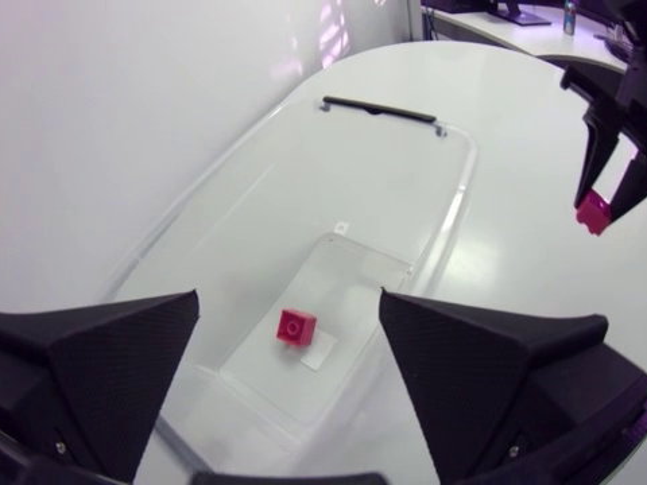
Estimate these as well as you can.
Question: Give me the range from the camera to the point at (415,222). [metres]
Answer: ~0.385m

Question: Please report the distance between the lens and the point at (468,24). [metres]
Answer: ~0.873m

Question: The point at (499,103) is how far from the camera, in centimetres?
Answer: ~52.0cm

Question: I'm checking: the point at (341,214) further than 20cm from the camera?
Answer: yep

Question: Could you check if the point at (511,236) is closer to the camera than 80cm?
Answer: yep

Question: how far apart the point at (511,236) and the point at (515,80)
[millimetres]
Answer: ~508mm

